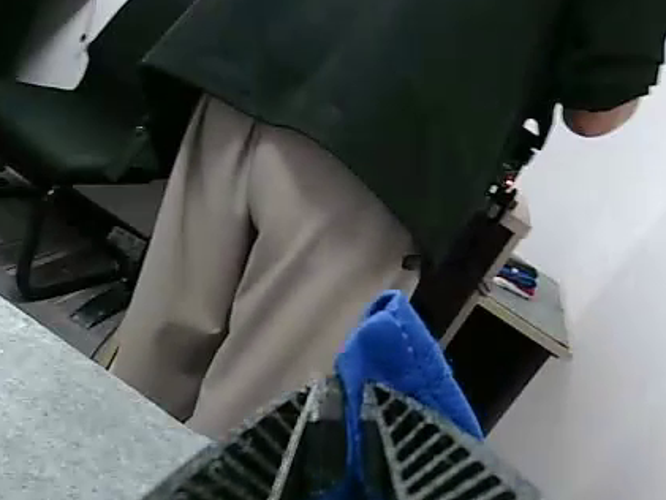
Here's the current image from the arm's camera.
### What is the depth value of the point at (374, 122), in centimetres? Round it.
66 centimetres

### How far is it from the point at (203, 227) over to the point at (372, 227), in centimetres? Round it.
19 centimetres

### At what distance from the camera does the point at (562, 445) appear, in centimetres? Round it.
138 centimetres

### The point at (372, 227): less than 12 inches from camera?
No

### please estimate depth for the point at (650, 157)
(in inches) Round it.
46 inches

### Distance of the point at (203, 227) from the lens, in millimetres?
778 millimetres

